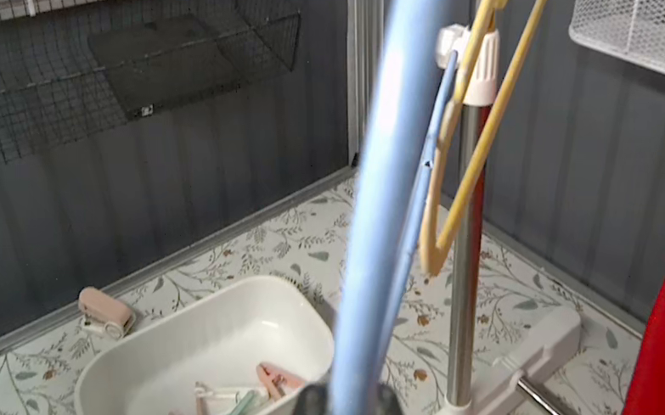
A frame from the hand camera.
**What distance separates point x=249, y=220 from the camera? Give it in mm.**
Roughly 938 mm.

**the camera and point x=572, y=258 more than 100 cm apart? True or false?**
False

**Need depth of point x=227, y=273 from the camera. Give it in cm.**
Its depth is about 82.0 cm.

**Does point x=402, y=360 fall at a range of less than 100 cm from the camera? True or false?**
True

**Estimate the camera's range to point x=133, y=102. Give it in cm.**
Maybe 61.9 cm.

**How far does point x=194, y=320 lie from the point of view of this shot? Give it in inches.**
Maybe 27.0 in.

